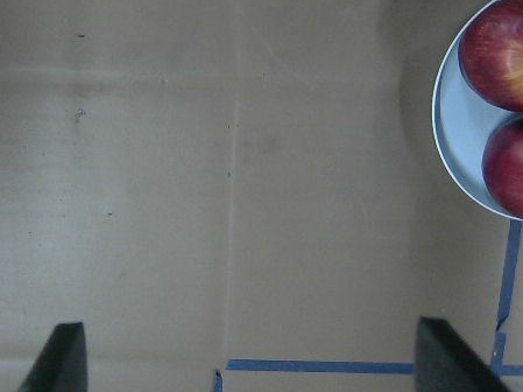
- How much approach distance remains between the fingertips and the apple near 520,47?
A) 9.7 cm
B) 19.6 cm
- B)
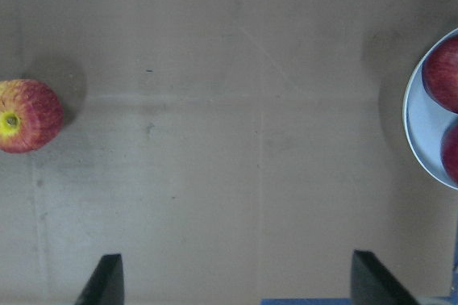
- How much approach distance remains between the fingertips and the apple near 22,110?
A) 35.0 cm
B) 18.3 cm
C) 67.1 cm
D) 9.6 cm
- B)
